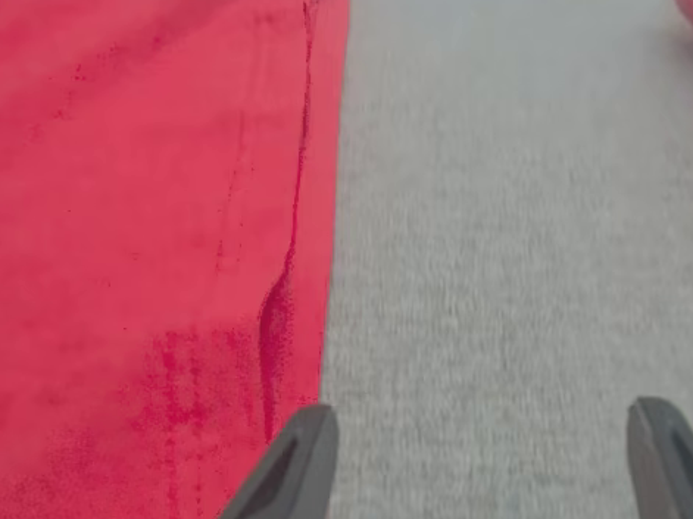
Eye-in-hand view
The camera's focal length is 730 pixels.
Input: The surface at (293, 180): less than 300 millimetres from camera? Yes or no?
Output: yes
Input: Estimate the distance between the camera and the surface at (156, 325). In mm, please. Roughly is fine. Write numbers in words.
Output: one hundred sixty-one millimetres
Input: What depth does the camera see the surface at (80, 499) at, in mm? Roughly is fine. Write numbers in words.
Output: one hundred thirty-three millimetres
Input: In this image, which is closer: the surface at (417, 41) or the surface at (437, 310)?
Output: the surface at (437, 310)
